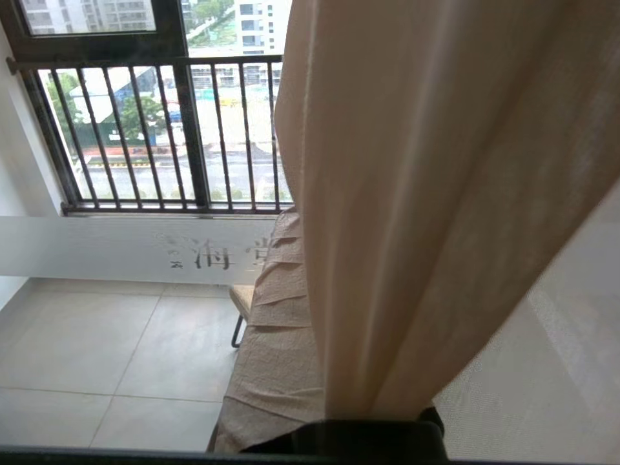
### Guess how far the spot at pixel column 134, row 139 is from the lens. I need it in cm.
182.3 centimetres

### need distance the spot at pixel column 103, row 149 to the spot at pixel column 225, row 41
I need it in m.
0.762 metres

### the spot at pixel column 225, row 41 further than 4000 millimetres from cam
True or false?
False

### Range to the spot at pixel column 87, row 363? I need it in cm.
163.9 centimetres

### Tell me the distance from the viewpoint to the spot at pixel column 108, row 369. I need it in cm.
161.5 centimetres

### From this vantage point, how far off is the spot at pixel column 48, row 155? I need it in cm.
189.5 centimetres

